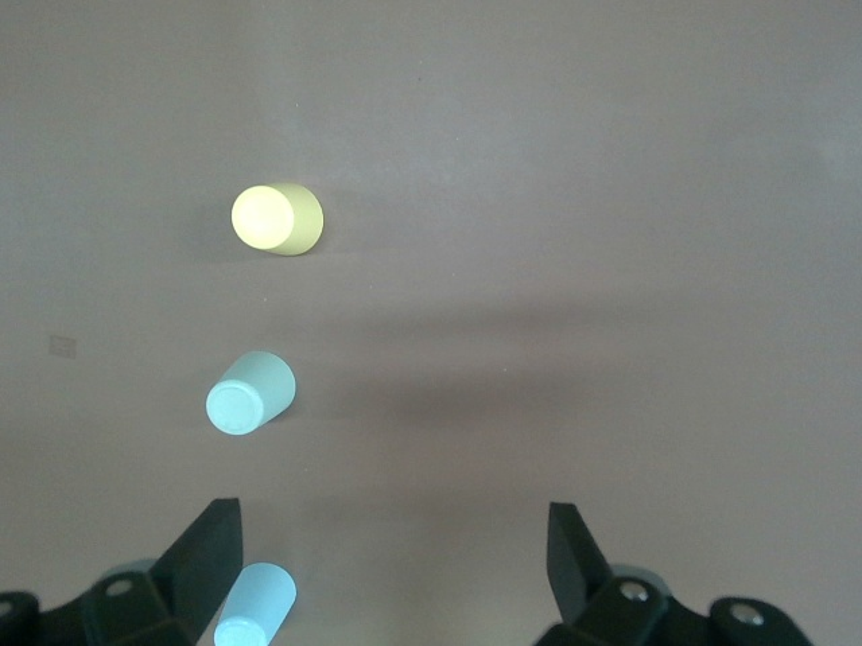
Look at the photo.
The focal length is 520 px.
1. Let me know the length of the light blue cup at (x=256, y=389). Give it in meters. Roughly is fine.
Approximately 0.10 m
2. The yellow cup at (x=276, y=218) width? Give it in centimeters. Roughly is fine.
Approximately 6 cm
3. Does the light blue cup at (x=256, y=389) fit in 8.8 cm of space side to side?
Yes
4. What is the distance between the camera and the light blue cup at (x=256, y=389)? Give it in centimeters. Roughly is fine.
Approximately 50 cm
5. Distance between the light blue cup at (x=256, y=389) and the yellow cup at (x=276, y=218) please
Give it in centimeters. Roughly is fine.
Approximately 17 cm
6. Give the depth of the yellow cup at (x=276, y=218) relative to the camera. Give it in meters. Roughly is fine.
Approximately 0.47 m
